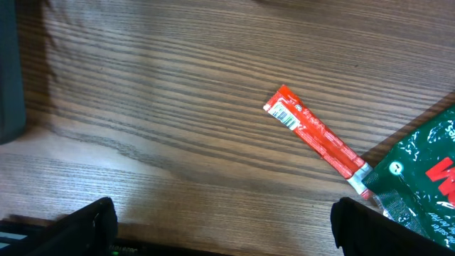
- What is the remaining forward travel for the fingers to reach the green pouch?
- 12.6 centimeters more.
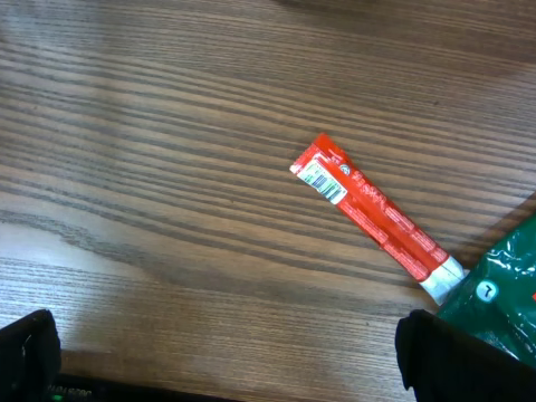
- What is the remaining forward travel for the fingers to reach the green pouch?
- 12.2 centimeters more.
